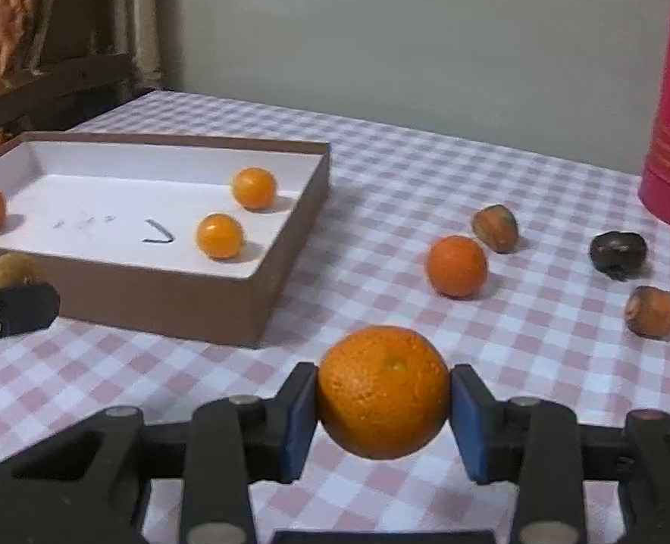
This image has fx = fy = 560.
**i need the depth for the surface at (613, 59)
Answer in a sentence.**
In this image, the depth of the surface at (613, 59) is roughly 502 millimeters.

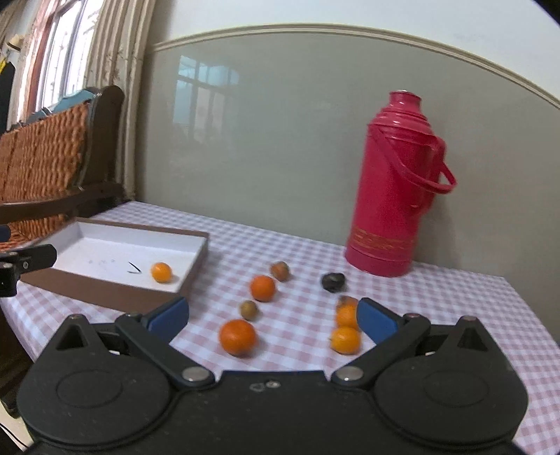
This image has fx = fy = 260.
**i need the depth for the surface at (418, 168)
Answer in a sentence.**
In this image, the depth of the surface at (418, 168) is roughly 410 millimeters.

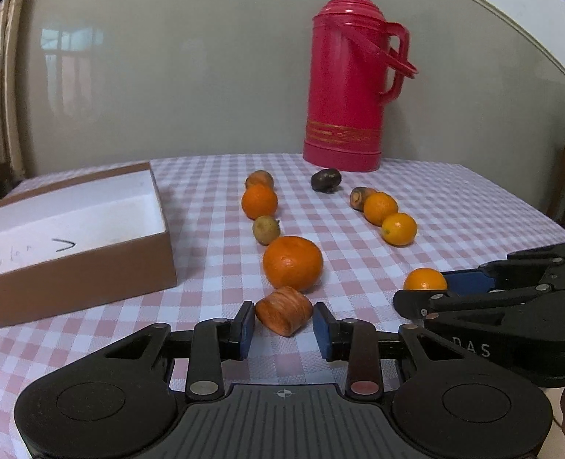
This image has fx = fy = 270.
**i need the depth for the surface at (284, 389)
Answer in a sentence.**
In this image, the depth of the surface at (284, 389) is roughly 60 millimeters.

